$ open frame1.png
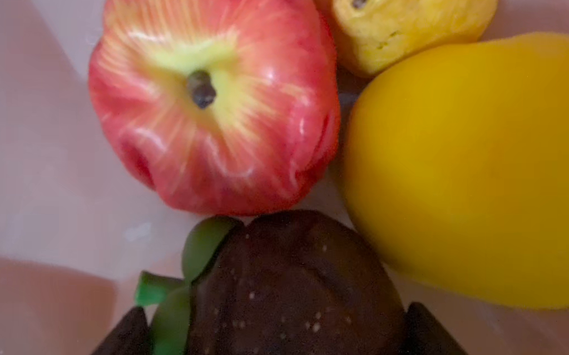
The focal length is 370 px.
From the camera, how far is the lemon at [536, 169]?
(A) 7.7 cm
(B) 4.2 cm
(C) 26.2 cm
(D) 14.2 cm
A
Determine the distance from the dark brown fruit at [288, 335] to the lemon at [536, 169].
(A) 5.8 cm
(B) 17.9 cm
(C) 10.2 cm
A
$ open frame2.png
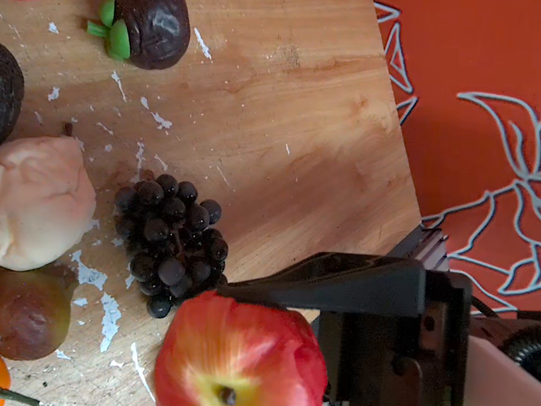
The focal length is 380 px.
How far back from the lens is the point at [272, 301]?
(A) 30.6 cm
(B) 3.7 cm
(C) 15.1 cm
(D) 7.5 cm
C
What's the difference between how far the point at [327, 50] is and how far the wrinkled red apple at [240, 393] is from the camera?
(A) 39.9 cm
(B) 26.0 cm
A
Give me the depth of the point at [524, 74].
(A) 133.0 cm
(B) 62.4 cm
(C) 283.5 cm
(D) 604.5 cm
B
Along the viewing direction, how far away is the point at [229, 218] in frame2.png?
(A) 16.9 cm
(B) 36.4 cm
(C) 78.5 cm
B
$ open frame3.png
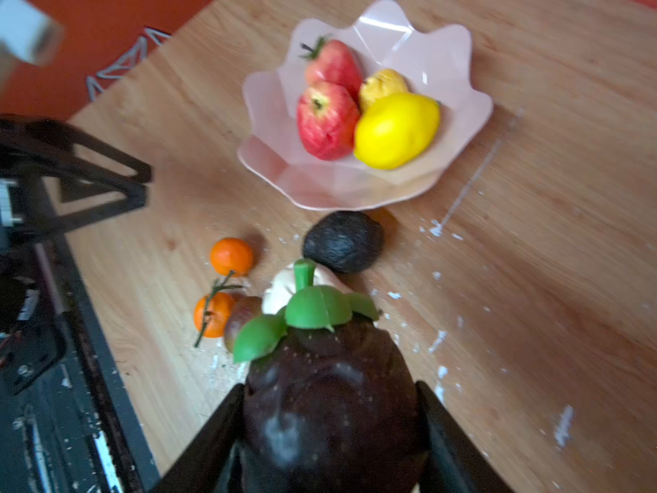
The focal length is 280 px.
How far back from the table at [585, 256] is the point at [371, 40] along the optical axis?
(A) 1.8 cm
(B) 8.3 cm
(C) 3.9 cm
B
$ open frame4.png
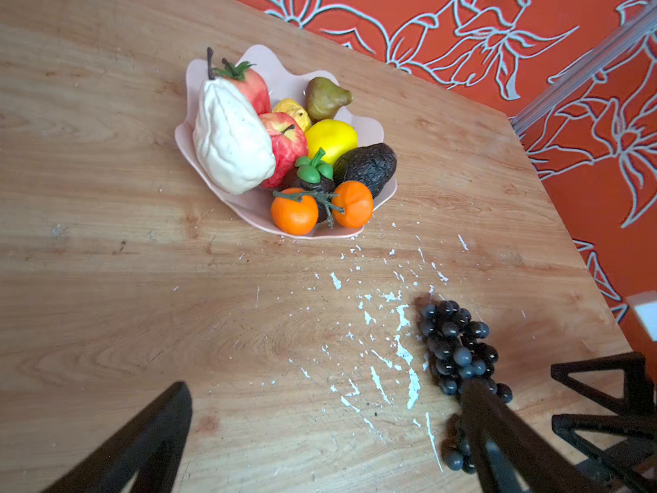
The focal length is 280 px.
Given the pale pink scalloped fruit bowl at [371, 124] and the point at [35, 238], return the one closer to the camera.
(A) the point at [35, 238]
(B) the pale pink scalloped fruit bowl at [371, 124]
A
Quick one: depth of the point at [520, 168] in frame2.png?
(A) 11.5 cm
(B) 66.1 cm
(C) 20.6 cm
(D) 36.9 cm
B
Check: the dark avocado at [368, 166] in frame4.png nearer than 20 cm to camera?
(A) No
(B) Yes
A
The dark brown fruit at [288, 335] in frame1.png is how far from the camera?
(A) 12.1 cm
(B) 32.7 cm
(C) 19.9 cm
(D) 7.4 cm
D
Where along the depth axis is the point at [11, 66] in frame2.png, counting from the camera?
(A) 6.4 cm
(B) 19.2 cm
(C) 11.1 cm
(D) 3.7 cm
B
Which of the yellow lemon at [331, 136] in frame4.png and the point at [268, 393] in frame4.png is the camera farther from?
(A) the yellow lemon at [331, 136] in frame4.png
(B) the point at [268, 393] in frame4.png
A
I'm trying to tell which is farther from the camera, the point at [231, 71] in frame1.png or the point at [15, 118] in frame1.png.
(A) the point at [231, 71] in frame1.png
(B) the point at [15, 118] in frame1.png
B
